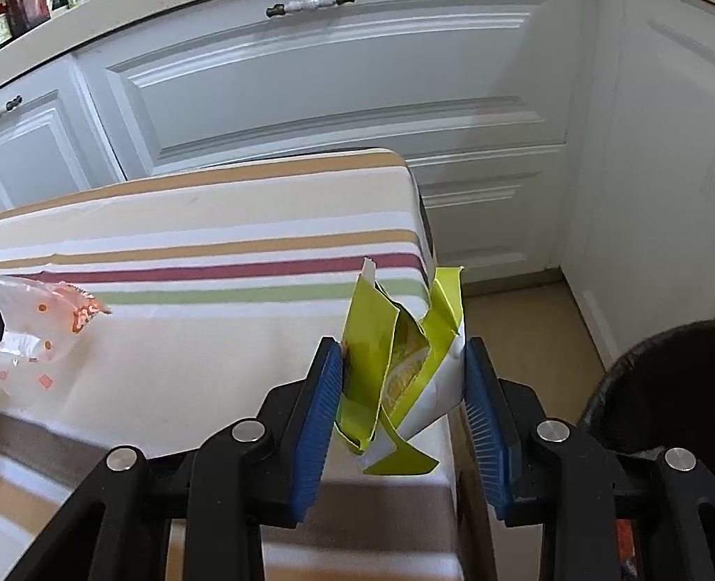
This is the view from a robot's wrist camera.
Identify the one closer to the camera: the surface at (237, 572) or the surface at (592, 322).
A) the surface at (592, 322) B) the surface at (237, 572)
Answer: B) the surface at (237, 572)
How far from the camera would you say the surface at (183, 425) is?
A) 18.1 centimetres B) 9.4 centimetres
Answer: A) 18.1 centimetres
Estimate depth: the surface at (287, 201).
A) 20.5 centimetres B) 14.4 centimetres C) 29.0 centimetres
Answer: C) 29.0 centimetres
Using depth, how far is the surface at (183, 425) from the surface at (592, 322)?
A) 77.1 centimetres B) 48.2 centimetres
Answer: A) 77.1 centimetres
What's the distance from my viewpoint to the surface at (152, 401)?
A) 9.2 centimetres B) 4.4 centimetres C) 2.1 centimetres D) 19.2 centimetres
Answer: D) 19.2 centimetres
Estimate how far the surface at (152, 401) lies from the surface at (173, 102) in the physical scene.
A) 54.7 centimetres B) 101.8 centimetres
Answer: A) 54.7 centimetres
